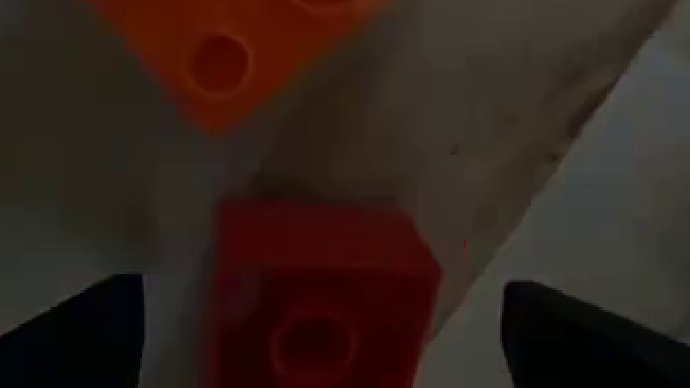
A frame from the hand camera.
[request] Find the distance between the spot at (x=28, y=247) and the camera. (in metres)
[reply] 0.108 metres
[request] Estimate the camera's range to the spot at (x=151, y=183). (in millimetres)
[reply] 108 millimetres
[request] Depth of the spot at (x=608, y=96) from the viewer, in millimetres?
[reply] 119 millimetres
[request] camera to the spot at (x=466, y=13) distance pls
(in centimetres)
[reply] 10.8 centimetres
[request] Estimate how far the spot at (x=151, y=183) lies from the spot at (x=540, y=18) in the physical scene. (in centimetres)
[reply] 6.7 centimetres
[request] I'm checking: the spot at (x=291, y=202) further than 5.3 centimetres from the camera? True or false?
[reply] true
